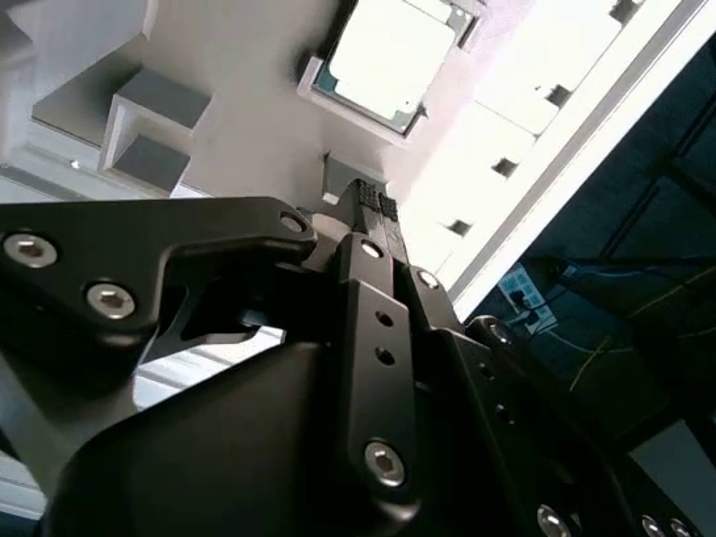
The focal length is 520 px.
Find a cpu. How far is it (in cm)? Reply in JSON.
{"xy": [386, 55], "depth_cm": 21.6}
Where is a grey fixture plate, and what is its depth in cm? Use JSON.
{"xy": [255, 125], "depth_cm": 25.1}
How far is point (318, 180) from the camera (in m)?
0.270
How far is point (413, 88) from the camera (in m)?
0.224
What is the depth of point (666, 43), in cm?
22.8
